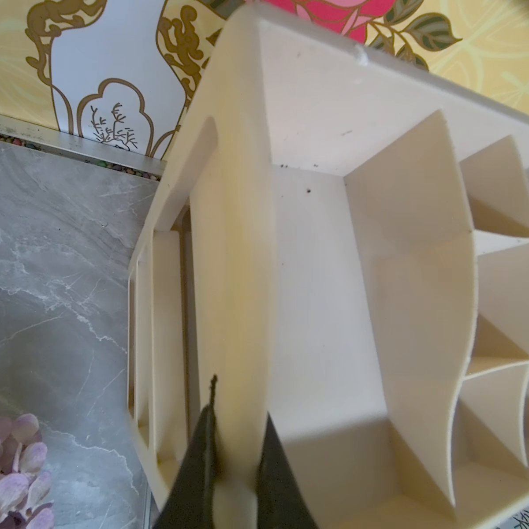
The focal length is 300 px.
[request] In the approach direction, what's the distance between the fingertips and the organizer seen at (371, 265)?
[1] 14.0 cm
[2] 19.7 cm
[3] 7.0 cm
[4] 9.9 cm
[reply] [4] 9.9 cm
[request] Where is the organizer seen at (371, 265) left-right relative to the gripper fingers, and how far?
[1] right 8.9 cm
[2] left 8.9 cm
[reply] [1] right 8.9 cm
